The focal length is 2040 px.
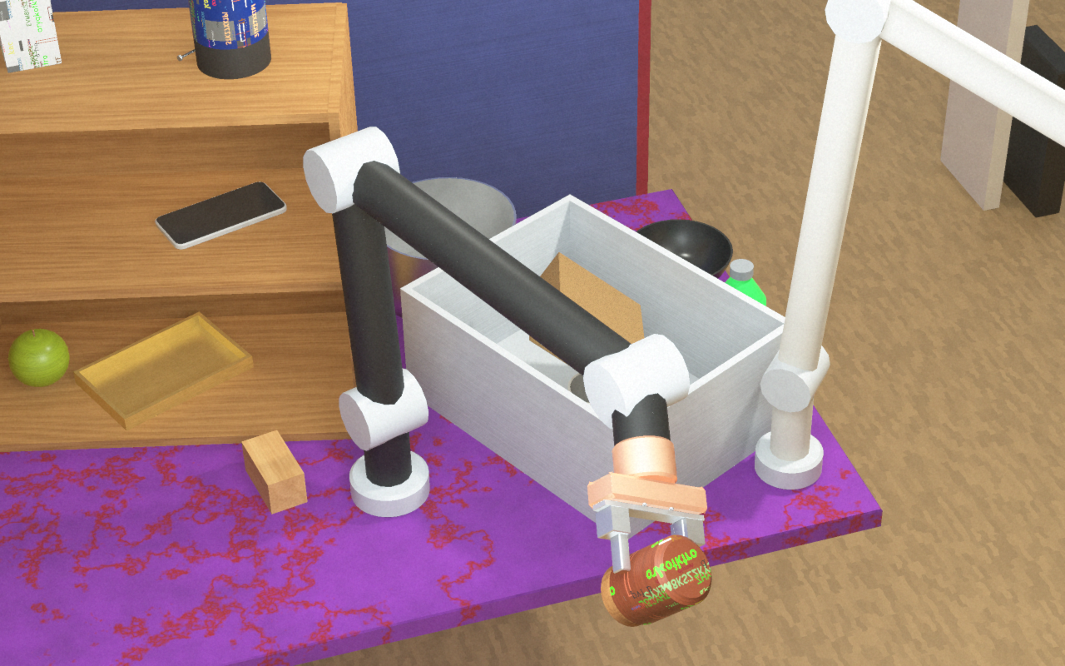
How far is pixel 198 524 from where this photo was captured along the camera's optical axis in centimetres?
249.8

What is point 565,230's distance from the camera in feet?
9.050

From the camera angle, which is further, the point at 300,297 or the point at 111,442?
the point at 300,297

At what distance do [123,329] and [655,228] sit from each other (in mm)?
755

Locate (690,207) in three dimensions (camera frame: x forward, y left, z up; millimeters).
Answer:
(4438, -343, 272)

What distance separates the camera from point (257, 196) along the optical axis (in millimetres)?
2598

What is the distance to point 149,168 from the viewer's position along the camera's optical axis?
8.714 feet

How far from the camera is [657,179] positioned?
452.8 centimetres

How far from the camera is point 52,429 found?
262.7 cm

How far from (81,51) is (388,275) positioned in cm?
47.2

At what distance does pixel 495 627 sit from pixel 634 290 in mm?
951

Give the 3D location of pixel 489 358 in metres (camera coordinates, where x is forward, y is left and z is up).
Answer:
(2.501, 0.053, -0.031)

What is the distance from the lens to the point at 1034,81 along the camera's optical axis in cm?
209.0

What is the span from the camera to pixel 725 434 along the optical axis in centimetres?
251.5

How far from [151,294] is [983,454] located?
187.1cm

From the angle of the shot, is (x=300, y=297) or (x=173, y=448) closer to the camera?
(x=173, y=448)

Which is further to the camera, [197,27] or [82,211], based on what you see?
[82,211]

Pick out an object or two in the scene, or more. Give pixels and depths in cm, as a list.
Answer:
- phone (220, 215): 256.7 cm
- block (274, 472): 250.0 cm
